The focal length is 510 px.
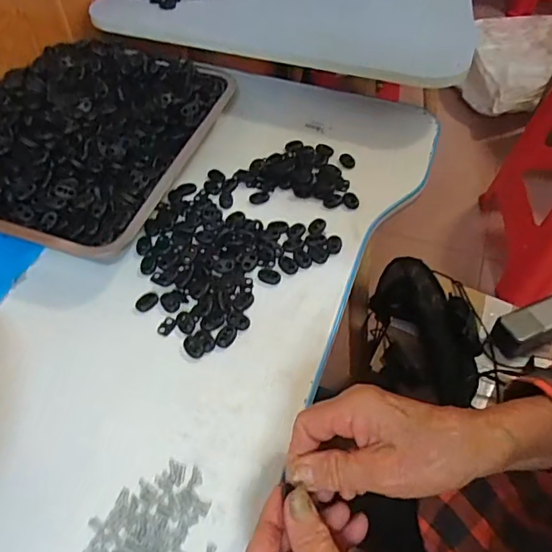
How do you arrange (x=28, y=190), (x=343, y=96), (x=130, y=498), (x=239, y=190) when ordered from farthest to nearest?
(x=343, y=96)
(x=239, y=190)
(x=28, y=190)
(x=130, y=498)

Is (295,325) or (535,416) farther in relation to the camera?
(295,325)

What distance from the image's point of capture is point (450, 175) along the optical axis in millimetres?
1597

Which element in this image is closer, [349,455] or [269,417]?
[349,455]

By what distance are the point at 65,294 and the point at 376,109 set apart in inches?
17.02

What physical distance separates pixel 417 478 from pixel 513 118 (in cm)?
173.5

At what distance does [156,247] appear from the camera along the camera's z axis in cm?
50.2

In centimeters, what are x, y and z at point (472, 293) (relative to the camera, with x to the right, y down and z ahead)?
(34.1, 3.0, 90.0)

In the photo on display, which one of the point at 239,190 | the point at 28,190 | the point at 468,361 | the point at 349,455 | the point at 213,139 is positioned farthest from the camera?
the point at 468,361

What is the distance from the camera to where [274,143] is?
605mm

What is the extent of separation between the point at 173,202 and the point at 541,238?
90.4 centimetres

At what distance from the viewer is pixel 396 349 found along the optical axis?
2.662 ft

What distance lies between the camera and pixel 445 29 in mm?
1168

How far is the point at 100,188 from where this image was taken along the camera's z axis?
19.63 inches

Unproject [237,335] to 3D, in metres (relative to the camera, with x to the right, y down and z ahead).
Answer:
(-0.033, 0.051, 0.443)

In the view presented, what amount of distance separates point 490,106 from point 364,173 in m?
1.331

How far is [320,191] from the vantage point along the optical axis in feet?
1.792

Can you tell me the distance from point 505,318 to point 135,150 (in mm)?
616

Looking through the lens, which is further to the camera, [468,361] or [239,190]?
[468,361]

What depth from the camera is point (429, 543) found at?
0.426 metres

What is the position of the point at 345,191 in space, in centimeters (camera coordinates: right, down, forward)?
(7.5, -9.1, 55.0)

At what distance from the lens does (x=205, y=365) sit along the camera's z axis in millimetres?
426

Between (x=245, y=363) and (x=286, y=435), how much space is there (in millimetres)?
68
